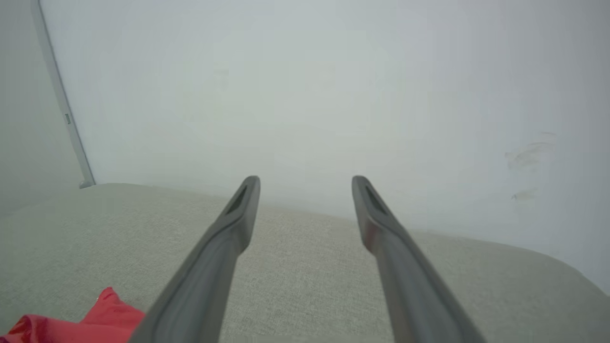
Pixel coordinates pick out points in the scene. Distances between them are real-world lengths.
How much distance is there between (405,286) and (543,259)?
49.3cm

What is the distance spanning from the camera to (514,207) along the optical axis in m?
0.527

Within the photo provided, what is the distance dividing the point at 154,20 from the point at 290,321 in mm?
835

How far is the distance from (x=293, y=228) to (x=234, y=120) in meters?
0.399

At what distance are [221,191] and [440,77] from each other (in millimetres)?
687

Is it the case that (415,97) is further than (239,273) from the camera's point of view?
Yes

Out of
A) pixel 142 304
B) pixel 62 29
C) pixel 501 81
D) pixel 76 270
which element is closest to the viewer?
pixel 142 304

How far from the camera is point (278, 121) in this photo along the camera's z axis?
0.638 metres

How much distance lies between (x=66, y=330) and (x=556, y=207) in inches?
33.69

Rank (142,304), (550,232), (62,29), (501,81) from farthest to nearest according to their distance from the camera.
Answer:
(62,29), (550,232), (501,81), (142,304)

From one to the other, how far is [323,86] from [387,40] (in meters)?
0.171

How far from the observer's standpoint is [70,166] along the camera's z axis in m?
0.903

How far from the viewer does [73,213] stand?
1.542ft

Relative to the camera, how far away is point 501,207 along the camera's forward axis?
1.760ft

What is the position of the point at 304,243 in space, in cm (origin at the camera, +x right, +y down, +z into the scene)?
(0.2, 12.4, 38.1)

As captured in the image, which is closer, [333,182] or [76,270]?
[76,270]

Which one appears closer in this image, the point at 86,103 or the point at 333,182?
the point at 333,182

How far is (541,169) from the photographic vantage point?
488mm

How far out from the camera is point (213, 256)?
6.8 cm

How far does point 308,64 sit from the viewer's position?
57.0 centimetres

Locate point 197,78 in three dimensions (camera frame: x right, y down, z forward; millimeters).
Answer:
(-310, -261, 672)

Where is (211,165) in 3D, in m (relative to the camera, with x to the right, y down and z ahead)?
(-0.300, -0.010, 0.751)

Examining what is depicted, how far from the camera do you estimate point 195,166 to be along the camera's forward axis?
0.774 meters
